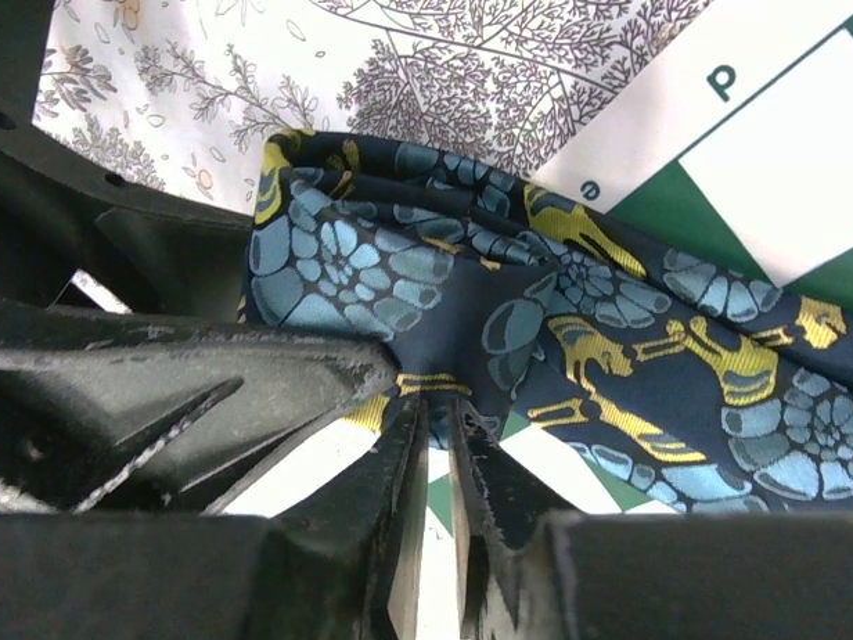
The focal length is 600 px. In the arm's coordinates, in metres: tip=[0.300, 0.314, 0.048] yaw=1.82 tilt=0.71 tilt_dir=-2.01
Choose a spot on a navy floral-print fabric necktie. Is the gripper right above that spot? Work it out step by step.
Navy floral-print fabric necktie: pixel (755, 401)
Going straight down, the gripper lands at: (437, 412)
Error right in the picture ~ 0.066 m
Error up in the picture ~ 0.010 m
Picture right, in the arm's axes = (cos(yaw), sin(yaw)) = (cos(1.82), sin(1.82)) = (-0.247, 0.969)
Picture up, in the arm's axes = (-sin(yaw), cos(yaw)) = (-0.969, -0.247)
Move = error right * picture right + error up * picture up = 0.066 * (-0.247, 0.969) + 0.010 * (-0.969, -0.247) = (-0.026, 0.061) m
New position = tip + move = (0.300, 0.314) + (-0.026, 0.061) = (0.274, 0.375) m
Length of the move = sqrt((-0.026)**2 + 0.061**2) = 0.066 m
Lined up (within 0.02 m)? 0.066 >= 0.02, so no
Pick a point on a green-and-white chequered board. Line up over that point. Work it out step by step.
Green-and-white chequered board: pixel (803, 148)
Going straight down, the gripper lands at: (437, 412)
Error right in the picture ~ 0.063 m
Error up in the picture ~ 0.064 m
Picture right, in the arm's axes = (cos(yaw), sin(yaw)) = (cos(1.82), sin(1.82)) = (-0.247, 0.969)
Picture up, in the arm's axes = (-sin(yaw), cos(yaw)) = (-0.969, -0.247)
Move = error right * picture right + error up * picture up = 0.063 * (-0.247, 0.969) + 0.064 * (-0.969, -0.247) = (-0.078, 0.045) m
New position = tip + move = (0.300, 0.314) + (-0.078, 0.045) = (0.222, 0.359) m
Length of the move = sqrt((-0.078)**2 + 0.045**2) = 0.090 m
Lined up before the move (within 0.02 m)? 0.090 >= 0.02, so no
